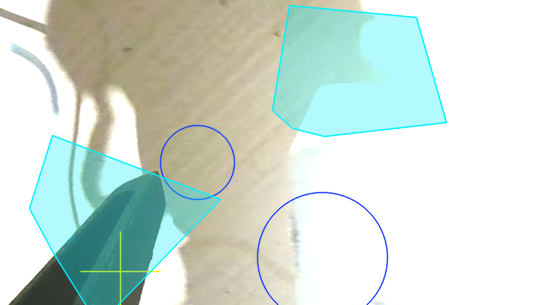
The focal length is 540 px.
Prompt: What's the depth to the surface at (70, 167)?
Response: 202 millimeters

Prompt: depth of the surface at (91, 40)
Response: 193 millimeters

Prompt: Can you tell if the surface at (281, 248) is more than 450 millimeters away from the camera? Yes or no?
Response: no

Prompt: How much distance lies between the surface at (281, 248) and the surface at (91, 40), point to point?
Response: 95 millimeters

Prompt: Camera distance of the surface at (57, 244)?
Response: 207 millimeters

